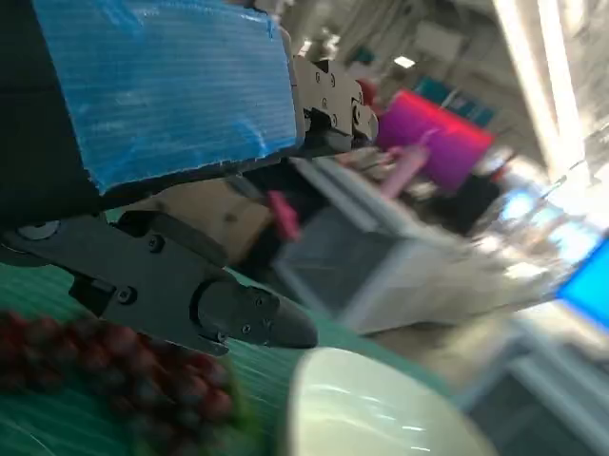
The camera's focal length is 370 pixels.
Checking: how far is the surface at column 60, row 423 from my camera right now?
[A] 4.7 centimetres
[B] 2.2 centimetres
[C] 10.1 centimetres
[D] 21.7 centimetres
D
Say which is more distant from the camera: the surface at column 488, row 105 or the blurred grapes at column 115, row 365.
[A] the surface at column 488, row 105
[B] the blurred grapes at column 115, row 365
A
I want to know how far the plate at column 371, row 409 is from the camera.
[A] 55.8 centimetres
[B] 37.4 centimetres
B
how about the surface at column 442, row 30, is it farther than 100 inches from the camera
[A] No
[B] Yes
B
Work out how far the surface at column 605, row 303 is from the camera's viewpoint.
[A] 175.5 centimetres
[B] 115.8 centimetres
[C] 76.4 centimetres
B
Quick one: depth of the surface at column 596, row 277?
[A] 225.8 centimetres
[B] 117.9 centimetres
B
